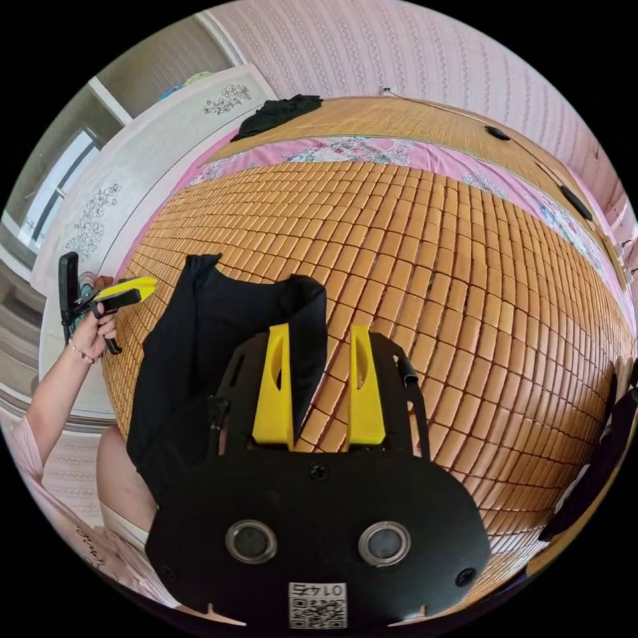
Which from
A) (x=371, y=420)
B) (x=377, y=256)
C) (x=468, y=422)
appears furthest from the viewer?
(x=377, y=256)

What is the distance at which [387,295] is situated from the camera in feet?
0.733

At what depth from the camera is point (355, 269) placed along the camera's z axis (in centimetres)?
24.5

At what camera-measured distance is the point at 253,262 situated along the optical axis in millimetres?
296

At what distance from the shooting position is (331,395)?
207 mm

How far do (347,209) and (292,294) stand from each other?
18.4cm

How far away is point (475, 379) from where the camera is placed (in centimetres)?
16.7

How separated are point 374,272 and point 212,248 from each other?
33.6 cm

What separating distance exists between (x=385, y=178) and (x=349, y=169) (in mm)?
89

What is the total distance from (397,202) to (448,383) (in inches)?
11.52

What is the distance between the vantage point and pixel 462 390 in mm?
168

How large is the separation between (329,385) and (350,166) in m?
0.443

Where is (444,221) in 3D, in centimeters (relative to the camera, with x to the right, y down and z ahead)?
(20.1, -16.7, 23.2)

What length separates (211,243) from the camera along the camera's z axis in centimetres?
35.4

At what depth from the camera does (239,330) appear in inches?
9.98

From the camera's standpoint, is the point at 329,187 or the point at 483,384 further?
the point at 329,187

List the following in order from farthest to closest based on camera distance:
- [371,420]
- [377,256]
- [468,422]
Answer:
[377,256], [468,422], [371,420]

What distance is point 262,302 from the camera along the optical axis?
259 millimetres

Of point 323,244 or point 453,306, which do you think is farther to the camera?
point 323,244

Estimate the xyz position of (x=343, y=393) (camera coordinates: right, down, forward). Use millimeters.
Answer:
(27, 77, 203)

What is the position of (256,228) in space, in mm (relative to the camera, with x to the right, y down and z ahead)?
(-123, -189, 325)

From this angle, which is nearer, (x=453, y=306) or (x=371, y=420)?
(x=371, y=420)

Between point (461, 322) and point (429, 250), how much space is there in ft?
0.359
